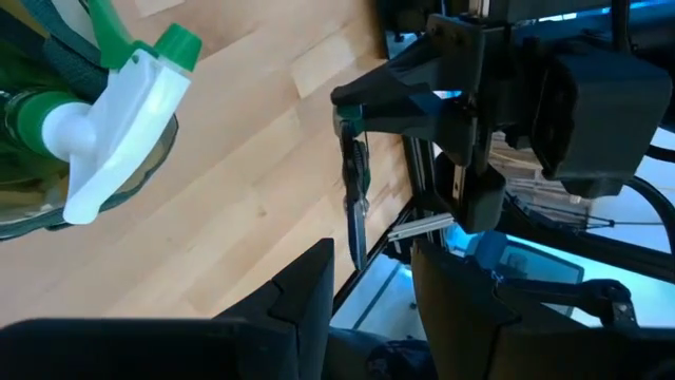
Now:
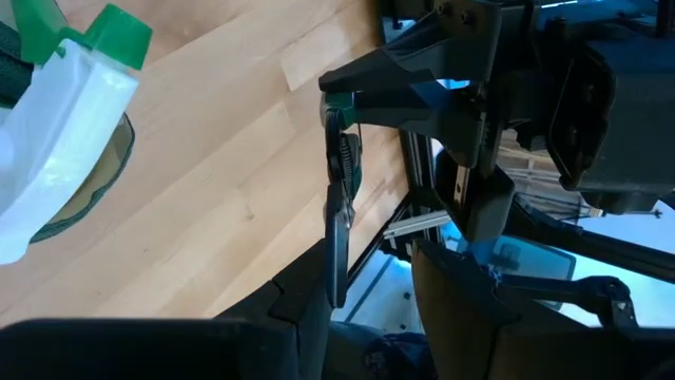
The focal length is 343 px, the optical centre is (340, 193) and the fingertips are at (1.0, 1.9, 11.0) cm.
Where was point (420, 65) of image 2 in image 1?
[418, 80]
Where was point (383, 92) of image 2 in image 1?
[386, 104]
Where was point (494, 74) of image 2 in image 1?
[481, 85]
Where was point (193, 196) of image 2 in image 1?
[213, 192]
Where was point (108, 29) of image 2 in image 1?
[172, 41]
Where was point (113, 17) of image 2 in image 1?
[176, 32]
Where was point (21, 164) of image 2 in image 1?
[100, 147]
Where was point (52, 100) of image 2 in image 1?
[126, 96]
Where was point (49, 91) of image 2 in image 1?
[123, 89]
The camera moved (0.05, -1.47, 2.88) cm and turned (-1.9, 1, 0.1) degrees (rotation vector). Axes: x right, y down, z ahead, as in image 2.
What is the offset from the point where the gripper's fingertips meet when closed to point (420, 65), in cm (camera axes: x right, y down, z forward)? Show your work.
Match in image 1: (418, 80)
Lens distortion: small
Without the rotation = (418, 80) rotated by (1.9, -1, -0.1) degrees = (412, 68)
Shift in x = 412 - 420 = -8 px, too small to triangulate
Depth by eye ≈ 16.0 cm
Right of the camera = (x - centre x) * depth / focal length = (420 - 340) * 16.0 / 343 = 3.7 cm
Down from the camera = (y - centre y) * depth / focal length = (65 - 193) * 16.0 / 343 = -6.0 cm
From the fingertips = (right, down, depth) - fingertips = (3.7, -6.0, 16.0) - (1.0, 1.9, 11.0) = (2.7, -7.9, 5.0) cm
Would the fingertips close on that exact spot? no
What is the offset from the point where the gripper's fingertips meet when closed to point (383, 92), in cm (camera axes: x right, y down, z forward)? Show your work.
Match in image 1: (386, 104)
Lens distortion: small
Without the rotation = (386, 104) rotated by (1.9, -1, -0.1) degrees = (380, 92)
Shift in x = 380 - 383 = -3 px, too small to triangulate
Depth by eye ≈ 17.4 cm
Right of the camera = (x - centre x) * depth / focal length = (383 - 340) * 17.4 / 343 = 2.2 cm
Down from the camera = (y - centre y) * depth / focal length = (92 - 193) * 17.4 / 343 = -5.1 cm
From the fingertips = (right, down, depth) - fingertips = (2.2, -5.1, 17.4) - (1.0, 1.9, 11.0) = (1.2, -7.0, 6.4) cm
Would the fingertips close on that exact spot? no
